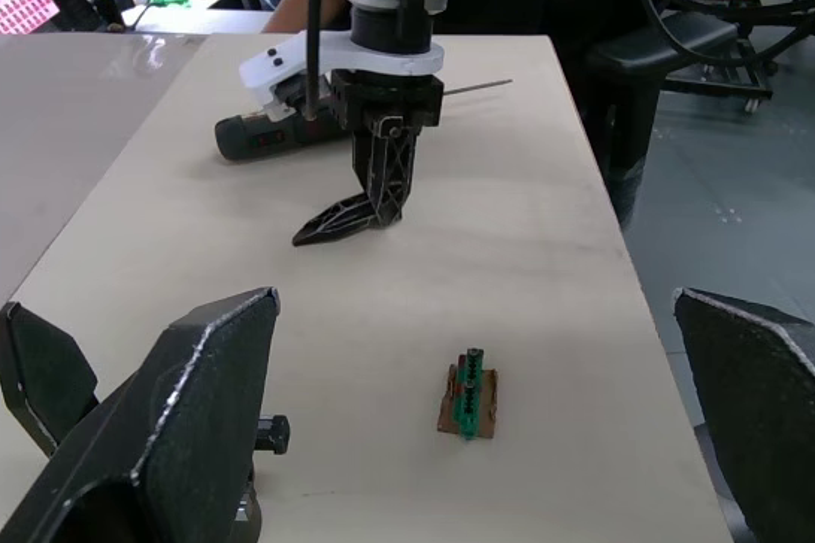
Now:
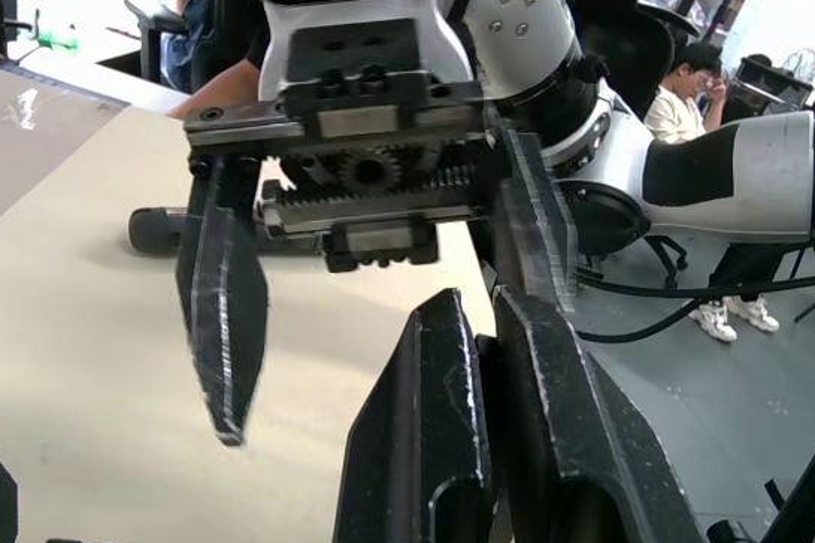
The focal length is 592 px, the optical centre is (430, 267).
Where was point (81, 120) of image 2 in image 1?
[172, 57]
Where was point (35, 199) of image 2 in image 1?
[141, 135]
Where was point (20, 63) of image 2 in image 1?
[135, 27]
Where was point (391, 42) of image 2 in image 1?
moved
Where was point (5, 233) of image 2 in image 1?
[121, 169]
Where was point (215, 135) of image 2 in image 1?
moved
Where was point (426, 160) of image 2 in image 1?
moved
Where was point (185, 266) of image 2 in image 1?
moved
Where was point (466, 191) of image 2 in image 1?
moved
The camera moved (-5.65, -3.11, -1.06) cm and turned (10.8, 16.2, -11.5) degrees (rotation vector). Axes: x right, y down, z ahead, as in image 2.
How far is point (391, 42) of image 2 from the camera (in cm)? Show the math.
Match in image 1: it moved, so can't triangulate
Estimated depth ≈ 13.6 cm
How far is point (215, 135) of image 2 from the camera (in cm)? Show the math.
Match in image 1: it moved, so can't triangulate
Estimated depth ≈ 14.0 cm
